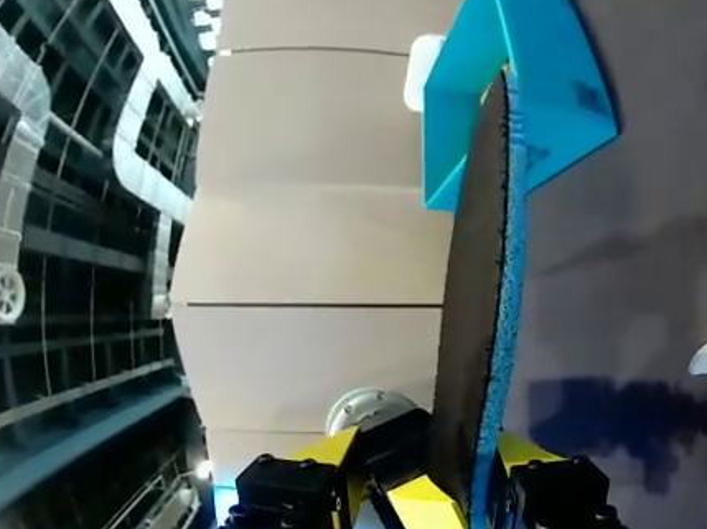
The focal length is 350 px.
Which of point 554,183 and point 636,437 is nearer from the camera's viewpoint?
point 636,437

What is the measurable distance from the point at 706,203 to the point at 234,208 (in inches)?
71.22

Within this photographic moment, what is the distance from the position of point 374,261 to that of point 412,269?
0.617 ft

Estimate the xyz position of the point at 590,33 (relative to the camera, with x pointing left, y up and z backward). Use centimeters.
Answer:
(-29.5, 33.5, -31.5)

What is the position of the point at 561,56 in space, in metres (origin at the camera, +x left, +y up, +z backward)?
(-0.225, 0.258, -0.303)

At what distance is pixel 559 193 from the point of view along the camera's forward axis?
0.424 meters

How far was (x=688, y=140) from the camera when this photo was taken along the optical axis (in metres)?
0.194

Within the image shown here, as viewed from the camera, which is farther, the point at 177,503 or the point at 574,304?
the point at 177,503

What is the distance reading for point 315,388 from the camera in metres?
1.679

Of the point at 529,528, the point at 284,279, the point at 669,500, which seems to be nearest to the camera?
the point at 529,528

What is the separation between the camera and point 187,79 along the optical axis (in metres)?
5.454

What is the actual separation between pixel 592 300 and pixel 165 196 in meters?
6.656

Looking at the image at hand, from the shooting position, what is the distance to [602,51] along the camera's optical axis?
30.0 cm

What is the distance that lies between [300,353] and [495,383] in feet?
5.266

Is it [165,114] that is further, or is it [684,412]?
[165,114]

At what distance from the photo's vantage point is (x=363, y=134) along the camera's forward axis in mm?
1765

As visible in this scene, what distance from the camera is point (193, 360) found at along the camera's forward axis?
1610mm

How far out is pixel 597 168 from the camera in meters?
0.338

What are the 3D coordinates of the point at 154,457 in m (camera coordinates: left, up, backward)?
(4.188, -3.532, -5.281)

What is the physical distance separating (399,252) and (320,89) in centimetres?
98.3

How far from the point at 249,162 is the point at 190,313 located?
819 mm

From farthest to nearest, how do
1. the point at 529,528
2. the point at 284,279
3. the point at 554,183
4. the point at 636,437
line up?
the point at 284,279 > the point at 554,183 > the point at 636,437 > the point at 529,528

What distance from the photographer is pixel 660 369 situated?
8.86 inches
